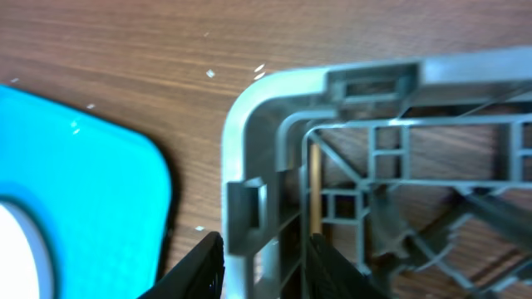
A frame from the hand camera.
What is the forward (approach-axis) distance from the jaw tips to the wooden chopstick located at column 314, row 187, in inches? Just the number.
3
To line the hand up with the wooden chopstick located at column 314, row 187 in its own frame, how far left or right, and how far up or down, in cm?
right 4, down 3
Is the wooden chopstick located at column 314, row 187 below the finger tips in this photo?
no
